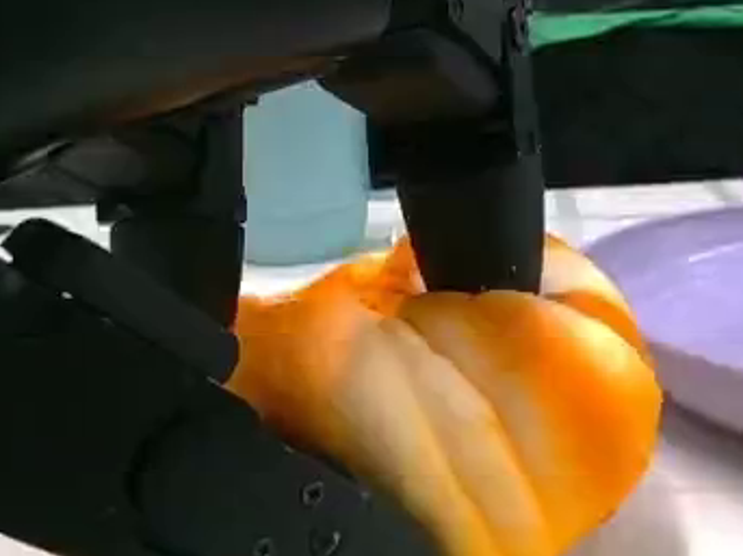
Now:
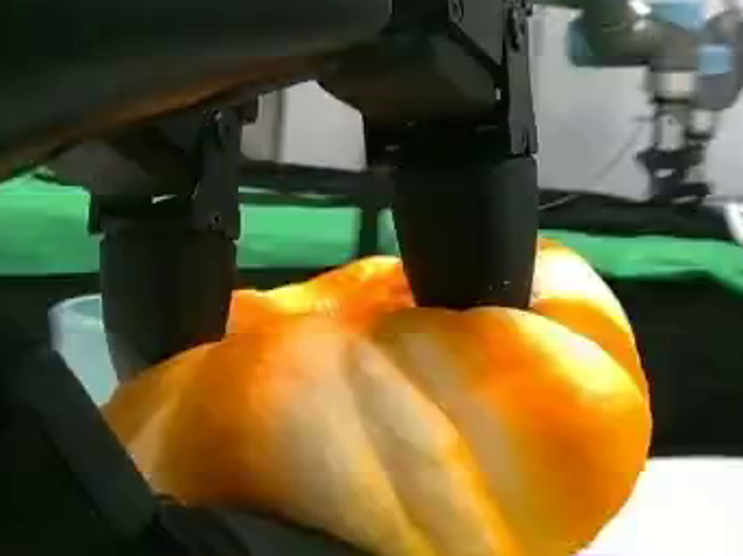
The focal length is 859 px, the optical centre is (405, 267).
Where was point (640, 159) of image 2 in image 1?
out of view
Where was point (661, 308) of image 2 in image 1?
out of view
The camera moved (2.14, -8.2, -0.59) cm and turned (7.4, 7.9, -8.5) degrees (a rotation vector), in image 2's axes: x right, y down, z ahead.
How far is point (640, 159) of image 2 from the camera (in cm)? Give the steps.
Same point in image 1: out of view, so can't triangulate
Estimated depth ≈ 126.4 cm
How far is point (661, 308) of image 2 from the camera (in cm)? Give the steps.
Same point in image 1: out of view, so can't triangulate
Estimated depth ≈ 80.1 cm
